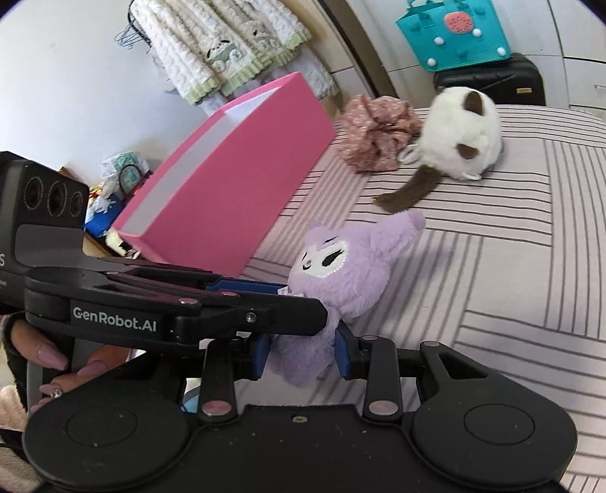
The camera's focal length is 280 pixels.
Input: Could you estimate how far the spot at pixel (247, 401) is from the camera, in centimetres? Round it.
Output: roughly 19 centimetres
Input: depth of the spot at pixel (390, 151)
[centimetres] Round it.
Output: roughly 26 centimetres
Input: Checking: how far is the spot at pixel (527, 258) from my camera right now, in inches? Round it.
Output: roughly 5 inches
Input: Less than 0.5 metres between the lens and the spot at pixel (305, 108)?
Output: yep
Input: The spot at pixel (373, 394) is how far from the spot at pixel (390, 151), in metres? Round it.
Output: roughly 0.25 metres
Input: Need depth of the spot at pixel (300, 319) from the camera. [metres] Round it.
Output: roughly 0.12 metres
